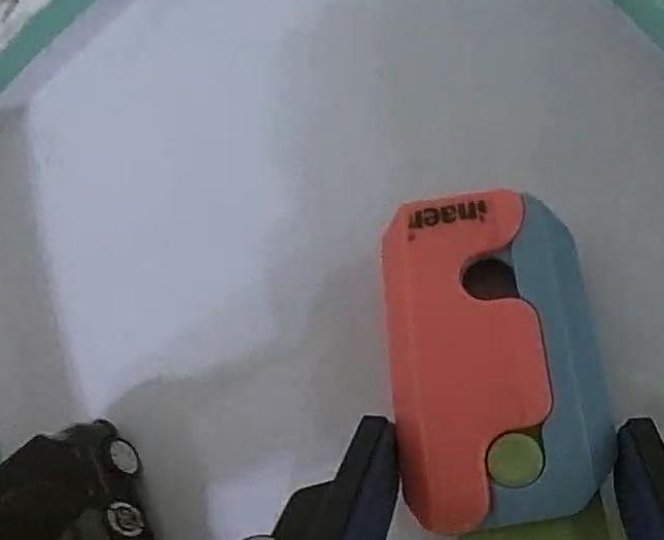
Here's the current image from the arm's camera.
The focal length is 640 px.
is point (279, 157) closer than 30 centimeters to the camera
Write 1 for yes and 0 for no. 1
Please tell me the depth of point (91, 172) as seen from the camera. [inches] 9.1 inches
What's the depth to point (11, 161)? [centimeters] 26.3 centimeters
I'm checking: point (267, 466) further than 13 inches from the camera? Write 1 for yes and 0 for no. 0
